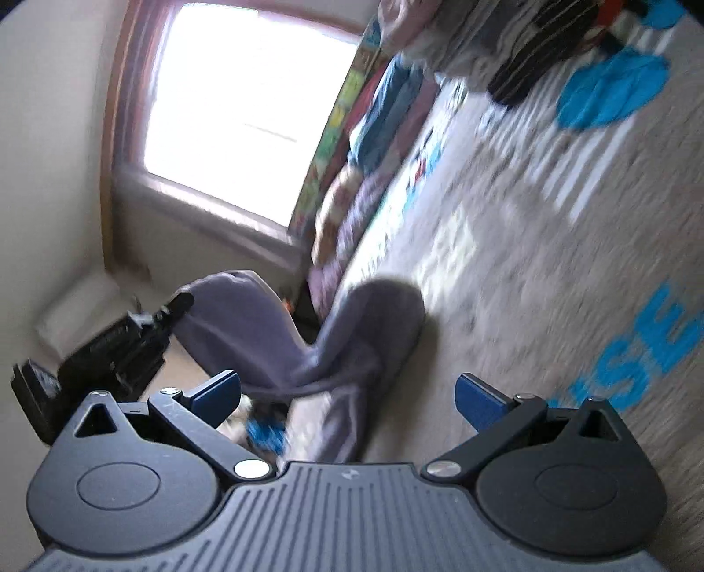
The camera sees the bed at (550, 247) at a depth of 0.17 meters.
Between the spot at pixel (222, 229) and the bed at (550, 247), the distance is 1.95 meters.
The purple trousers at (352, 335) lies at roughly 0.32 meters from the camera.
